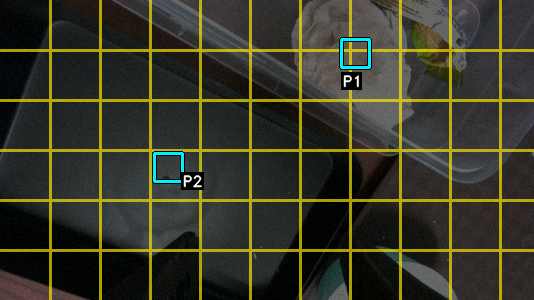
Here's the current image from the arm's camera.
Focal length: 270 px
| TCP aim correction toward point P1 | Right 2.1 in, then up 2.1 in. |
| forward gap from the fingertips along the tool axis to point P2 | 5.0 in. |
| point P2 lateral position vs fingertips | Left 3.3 in. |
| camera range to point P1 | 6.7 in. |
